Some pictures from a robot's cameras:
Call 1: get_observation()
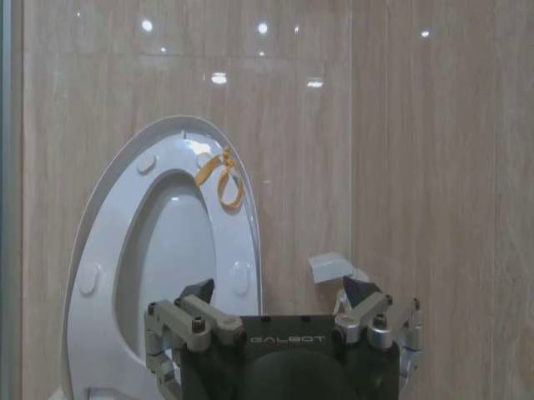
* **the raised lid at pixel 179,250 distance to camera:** 602 millimetres
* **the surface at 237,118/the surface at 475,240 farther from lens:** the surface at 237,118
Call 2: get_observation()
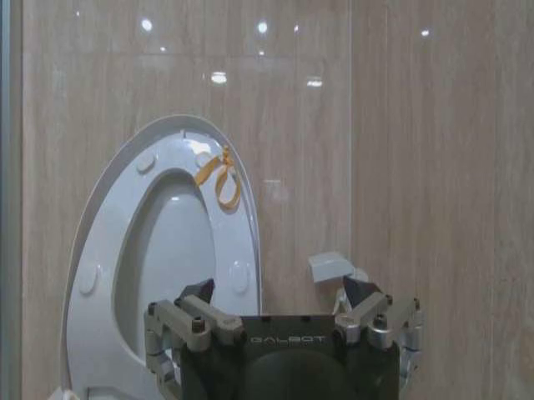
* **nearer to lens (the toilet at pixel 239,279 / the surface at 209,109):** the toilet at pixel 239,279
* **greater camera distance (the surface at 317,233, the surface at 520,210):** the surface at 317,233
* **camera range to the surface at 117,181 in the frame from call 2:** 588 millimetres
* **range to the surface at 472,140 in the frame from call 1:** 353 millimetres
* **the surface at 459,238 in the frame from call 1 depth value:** 375 millimetres
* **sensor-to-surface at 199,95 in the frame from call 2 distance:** 870 millimetres
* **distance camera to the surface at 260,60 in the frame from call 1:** 881 millimetres
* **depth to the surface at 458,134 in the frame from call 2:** 380 millimetres
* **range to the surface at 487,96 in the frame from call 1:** 330 millimetres
